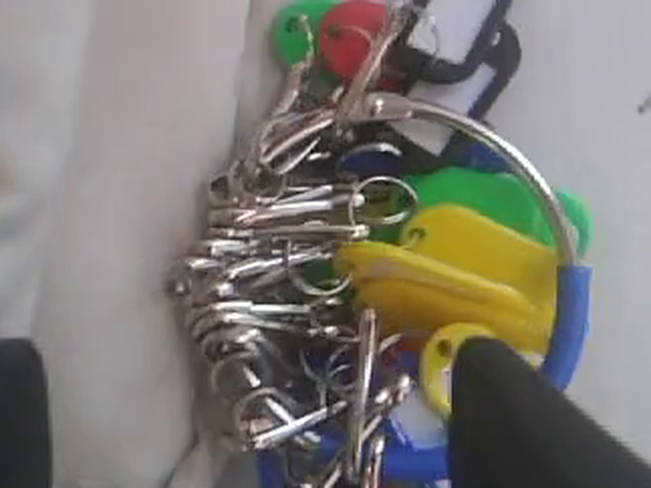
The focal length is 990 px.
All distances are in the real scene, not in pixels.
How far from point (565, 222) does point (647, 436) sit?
2.18 inches

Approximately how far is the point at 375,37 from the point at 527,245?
63 millimetres

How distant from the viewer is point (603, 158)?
25.7 centimetres

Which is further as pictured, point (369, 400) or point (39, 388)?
point (369, 400)

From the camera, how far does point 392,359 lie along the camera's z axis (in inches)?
9.44

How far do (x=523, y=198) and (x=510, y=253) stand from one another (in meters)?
0.01

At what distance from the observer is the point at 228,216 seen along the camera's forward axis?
24.1 cm

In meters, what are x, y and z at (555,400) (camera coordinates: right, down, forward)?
(0.023, 0.015, 0.104)

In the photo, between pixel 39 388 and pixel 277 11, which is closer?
pixel 39 388

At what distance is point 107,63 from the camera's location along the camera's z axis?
22.1 cm

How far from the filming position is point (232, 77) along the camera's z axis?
0.24m

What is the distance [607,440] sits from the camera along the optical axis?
0.311 ft

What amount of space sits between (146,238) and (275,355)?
41 mm

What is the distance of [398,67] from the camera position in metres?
0.24

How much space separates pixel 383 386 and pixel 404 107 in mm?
66

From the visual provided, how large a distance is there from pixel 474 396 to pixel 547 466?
1.8 centimetres

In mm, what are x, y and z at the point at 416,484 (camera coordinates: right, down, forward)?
(20, 55, 240)

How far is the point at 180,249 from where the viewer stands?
24.0 cm

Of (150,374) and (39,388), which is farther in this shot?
(150,374)

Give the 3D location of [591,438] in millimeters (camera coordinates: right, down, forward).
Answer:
(24, 18, 97)

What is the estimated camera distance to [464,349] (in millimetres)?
119
